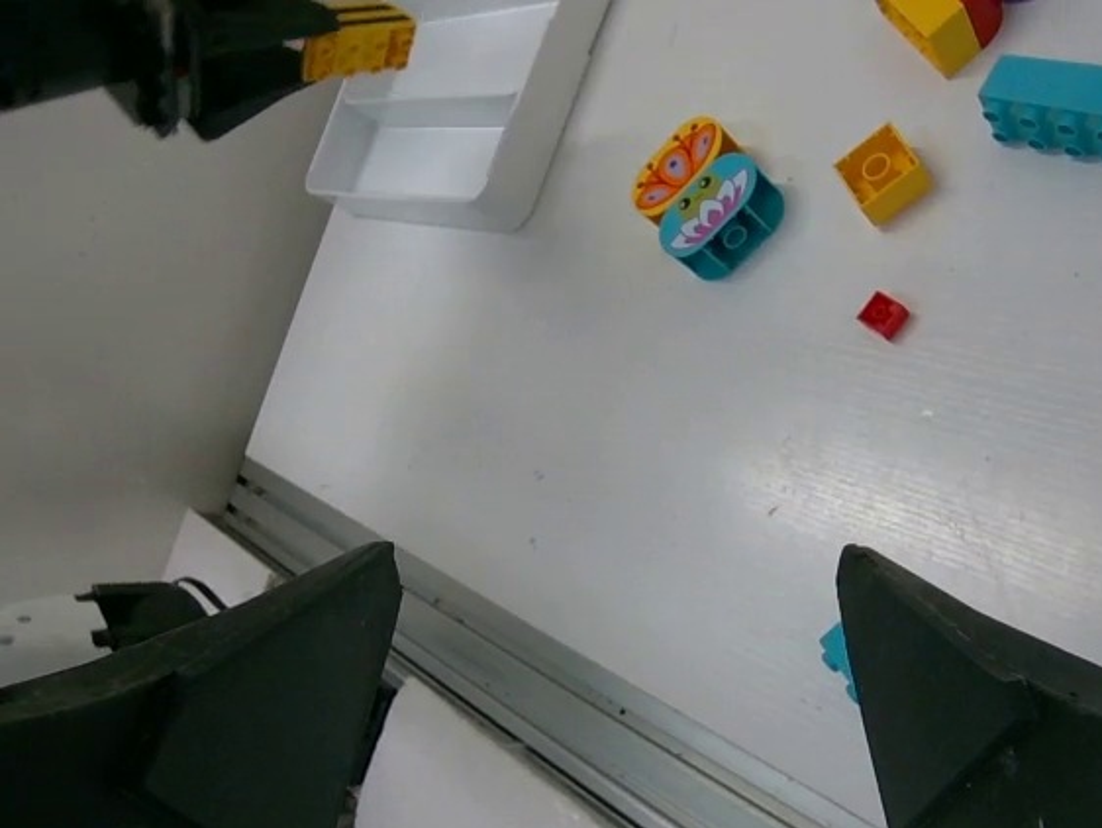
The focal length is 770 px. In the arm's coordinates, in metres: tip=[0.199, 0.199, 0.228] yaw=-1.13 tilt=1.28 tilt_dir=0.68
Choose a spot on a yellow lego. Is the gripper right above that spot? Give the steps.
Yellow lego: pixel (883, 171)
Where the gripper would land: (959, 646)
Error right in the image ~ 0.001 m
Error up in the image ~ 0.211 m
Image right, in the arm's axes = (cos(yaw), sin(yaw)) = (cos(-1.13), sin(-1.13)) = (0.427, -0.904)
Image up, in the arm's axes = (-sin(yaw), cos(yaw)) = (0.904, 0.427)
Move = error right * image right + error up * image up = 0.001 * (0.427, -0.904) + 0.211 * (0.904, 0.427) = (0.191, 0.089) m
New position = tip + move = (0.199, 0.199) + (0.191, 0.089) = (0.390, 0.288) m
Distance to move = sqrt(0.191**2 + 0.089**2) = 0.211 m
Lined up (within 0.02 m)? 0.211 >= 0.02, so no
